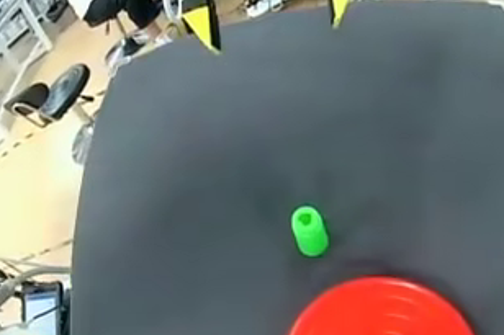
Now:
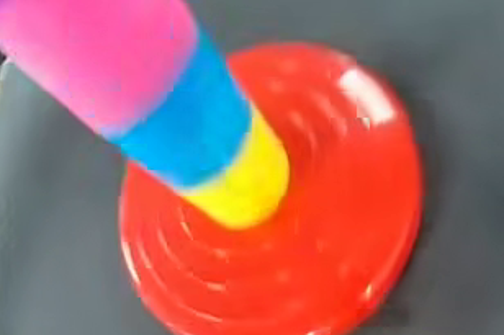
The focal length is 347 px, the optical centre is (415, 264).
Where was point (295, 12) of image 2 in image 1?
[431, 229]
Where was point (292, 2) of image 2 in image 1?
[429, 216]
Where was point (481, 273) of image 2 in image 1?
out of view
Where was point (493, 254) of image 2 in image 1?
out of view
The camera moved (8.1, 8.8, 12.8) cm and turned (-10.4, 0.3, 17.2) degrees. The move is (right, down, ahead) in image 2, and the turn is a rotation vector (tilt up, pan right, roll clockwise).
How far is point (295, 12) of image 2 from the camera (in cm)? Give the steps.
In image 1: (431, 229)
Lens distortion: too large to triangulate
Estimated depth ≈ 18.9 cm
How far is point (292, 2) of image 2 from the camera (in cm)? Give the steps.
In image 1: (429, 216)
Lens distortion: too large to triangulate
Estimated depth ≈ 19.0 cm
